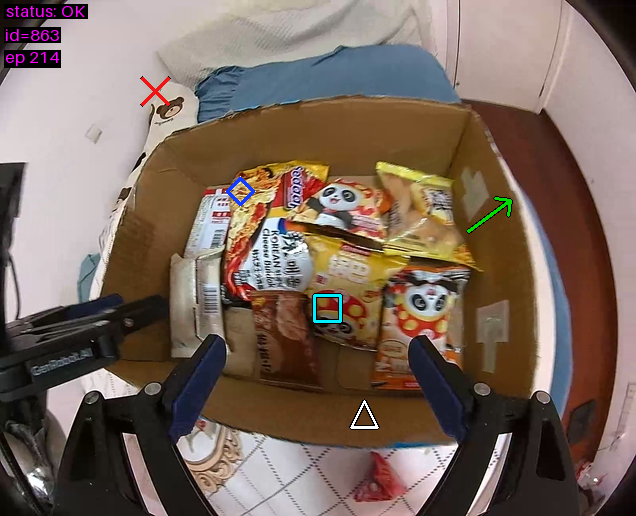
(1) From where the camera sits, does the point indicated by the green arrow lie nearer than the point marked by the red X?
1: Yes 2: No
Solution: 1
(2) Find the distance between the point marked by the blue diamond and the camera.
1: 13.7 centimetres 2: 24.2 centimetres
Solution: 2
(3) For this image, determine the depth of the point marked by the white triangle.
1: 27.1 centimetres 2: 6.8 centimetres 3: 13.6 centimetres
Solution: 3
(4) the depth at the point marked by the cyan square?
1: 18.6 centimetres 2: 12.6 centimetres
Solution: 1
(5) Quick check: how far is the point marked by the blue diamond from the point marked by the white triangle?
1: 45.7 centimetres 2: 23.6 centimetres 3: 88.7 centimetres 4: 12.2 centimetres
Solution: 2
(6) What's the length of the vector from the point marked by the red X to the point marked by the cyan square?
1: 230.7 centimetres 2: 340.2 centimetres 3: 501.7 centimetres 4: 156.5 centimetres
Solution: 4
